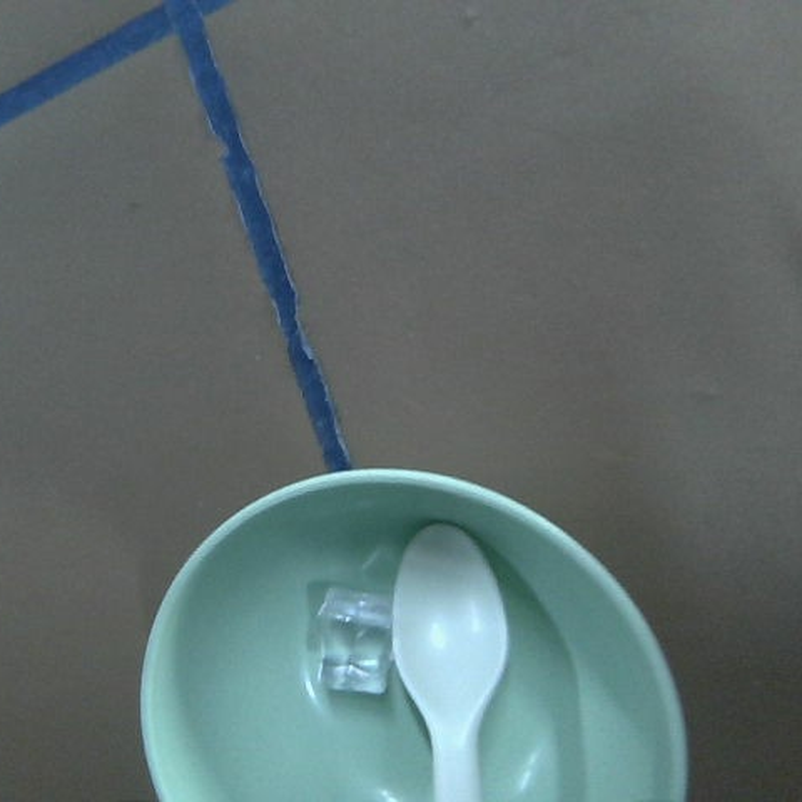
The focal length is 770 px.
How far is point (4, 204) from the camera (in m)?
0.27
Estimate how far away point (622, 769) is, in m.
0.20
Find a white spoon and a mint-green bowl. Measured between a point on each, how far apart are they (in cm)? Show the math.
White spoon: at (450, 627), depth ~ 22.3 cm
Mint-green bowl: at (243, 722), depth ~ 23.2 cm
Offset across the image ~ 6.8 cm
Depth offset = 23.2 - 22.3 = 0.9 cm
Straight-line distance = sqrt(offset across the image**2 + depth offset**2) = sqrt(6.8**2 + 0.9**2) = 6.9 cm
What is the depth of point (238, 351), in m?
0.25
